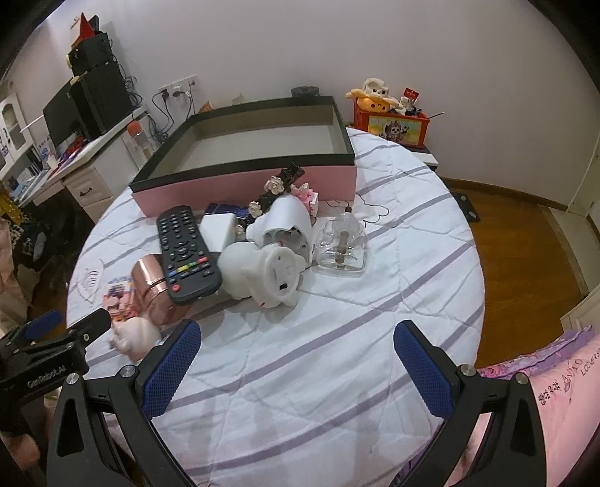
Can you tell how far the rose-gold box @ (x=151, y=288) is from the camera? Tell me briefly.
Roughly 6.4 inches from the viewpoint.
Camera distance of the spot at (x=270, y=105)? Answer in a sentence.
I'd say 14.0 inches.
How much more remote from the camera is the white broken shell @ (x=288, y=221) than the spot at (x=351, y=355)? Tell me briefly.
1.0 inches, approximately.
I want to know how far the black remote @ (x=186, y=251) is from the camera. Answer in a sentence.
I'd estimate 7.2 inches.
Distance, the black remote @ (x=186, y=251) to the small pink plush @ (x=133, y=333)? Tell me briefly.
roughly 3.4 inches
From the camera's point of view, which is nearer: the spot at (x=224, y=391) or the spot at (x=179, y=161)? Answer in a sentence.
The spot at (x=224, y=391) is nearer.
